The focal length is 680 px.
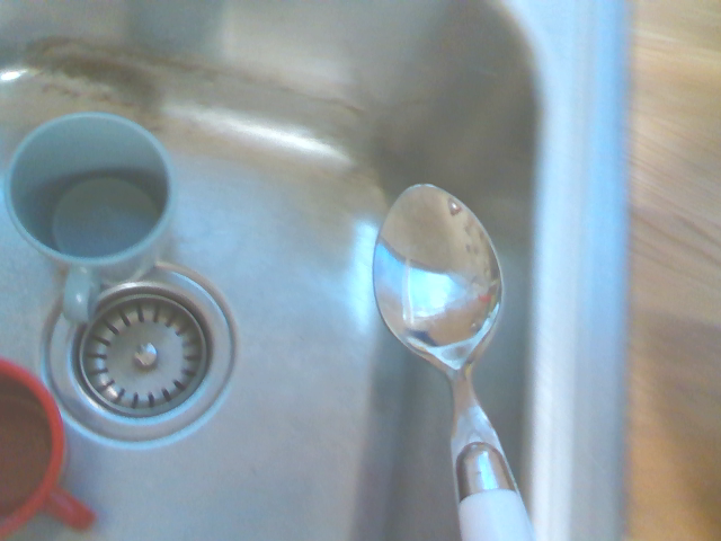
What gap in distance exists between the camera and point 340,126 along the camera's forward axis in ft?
1.563

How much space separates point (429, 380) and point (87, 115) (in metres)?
0.253

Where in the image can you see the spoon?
(438, 276)

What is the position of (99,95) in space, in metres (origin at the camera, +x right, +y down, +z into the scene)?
(-0.181, -0.117, 0.476)

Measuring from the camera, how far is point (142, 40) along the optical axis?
0.451m

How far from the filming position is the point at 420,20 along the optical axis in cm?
36.4

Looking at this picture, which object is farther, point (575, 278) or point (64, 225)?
point (64, 225)

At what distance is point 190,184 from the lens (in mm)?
476

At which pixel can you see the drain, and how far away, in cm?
[141, 353], 45.7 cm

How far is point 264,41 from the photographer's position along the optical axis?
42.9 cm

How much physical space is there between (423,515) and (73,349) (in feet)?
0.790

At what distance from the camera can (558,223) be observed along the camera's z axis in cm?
30.8

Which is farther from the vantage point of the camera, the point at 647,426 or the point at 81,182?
the point at 81,182

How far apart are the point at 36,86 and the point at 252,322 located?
0.717ft

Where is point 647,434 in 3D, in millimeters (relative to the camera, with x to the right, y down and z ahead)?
(121, 72, 293)

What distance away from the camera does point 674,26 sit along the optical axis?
360 millimetres

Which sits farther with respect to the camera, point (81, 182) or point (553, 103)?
point (81, 182)

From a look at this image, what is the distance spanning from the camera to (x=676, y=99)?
34.6 cm

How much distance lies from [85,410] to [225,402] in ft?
0.281
